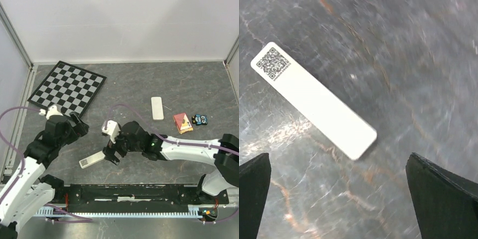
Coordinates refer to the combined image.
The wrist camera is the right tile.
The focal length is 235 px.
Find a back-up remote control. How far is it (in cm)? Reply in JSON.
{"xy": [313, 100], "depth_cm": 23.0}
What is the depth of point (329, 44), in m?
0.258
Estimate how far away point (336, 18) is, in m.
0.261
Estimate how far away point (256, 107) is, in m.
0.257
